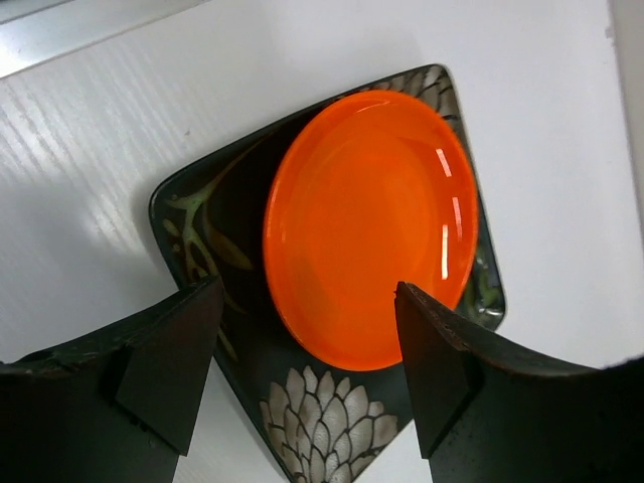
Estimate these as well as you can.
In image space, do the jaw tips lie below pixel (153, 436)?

No

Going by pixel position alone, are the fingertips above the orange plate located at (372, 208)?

No

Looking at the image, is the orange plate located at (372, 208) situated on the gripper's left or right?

Right

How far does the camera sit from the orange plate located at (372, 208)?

0.22 meters

